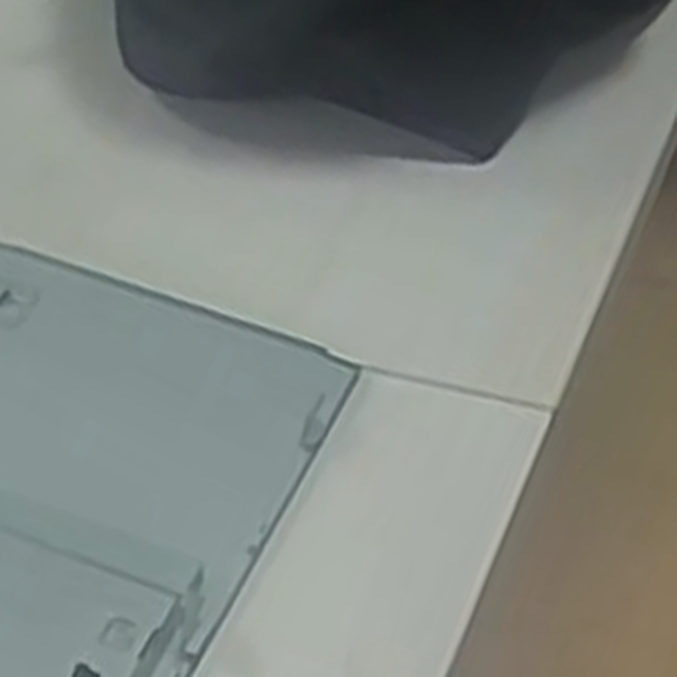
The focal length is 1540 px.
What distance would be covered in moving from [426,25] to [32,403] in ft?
0.90

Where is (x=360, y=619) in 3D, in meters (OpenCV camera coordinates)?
(0.008, 0.102, 0.563)

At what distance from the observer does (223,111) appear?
0.78 metres

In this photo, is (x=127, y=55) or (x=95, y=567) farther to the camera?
(x=127, y=55)

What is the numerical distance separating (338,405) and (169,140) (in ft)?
0.74

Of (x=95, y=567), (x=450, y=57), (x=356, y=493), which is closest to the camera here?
(x=95, y=567)

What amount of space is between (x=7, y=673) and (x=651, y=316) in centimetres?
140.9

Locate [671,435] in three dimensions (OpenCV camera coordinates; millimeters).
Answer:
(345, 100, 1640)

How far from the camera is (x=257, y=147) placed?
0.77 metres

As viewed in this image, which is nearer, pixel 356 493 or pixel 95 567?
pixel 95 567

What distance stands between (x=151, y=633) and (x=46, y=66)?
37.3 cm

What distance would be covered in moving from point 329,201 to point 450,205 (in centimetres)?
6.0

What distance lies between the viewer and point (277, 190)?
0.76 m

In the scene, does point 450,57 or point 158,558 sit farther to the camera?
point 450,57

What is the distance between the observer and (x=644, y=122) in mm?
788

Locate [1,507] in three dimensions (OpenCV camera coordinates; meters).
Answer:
(-0.123, 0.061, 0.554)

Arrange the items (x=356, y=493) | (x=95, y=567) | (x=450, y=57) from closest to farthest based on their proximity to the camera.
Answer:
(x=95, y=567)
(x=356, y=493)
(x=450, y=57)

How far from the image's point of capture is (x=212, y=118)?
78.2cm

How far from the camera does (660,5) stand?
84.6 centimetres

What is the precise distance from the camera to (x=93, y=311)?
645 millimetres

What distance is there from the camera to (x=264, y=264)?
2.442ft

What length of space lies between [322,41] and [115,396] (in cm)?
22.9

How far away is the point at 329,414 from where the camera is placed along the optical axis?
612 mm
